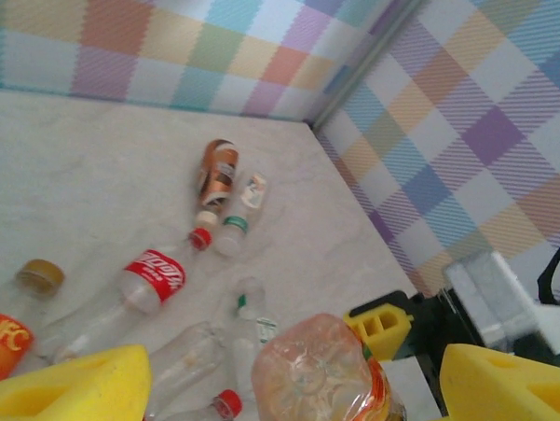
How distant is the orange-label bottle from the gripper fingertips? In m, please. A rough figure will do. Number only.
0.33
